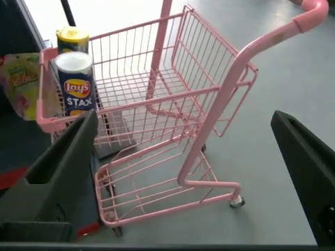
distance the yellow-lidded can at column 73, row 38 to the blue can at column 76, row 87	12.7 centimeters
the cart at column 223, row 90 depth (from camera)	46.4 centimeters
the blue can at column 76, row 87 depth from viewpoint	43.8 centimeters
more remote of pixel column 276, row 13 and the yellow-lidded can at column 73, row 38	pixel column 276, row 13
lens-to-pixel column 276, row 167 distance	124.0 centimeters
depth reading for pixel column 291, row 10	264.2 centimeters
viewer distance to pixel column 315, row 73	177.5 centimeters
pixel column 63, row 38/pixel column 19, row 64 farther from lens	pixel column 19, row 64
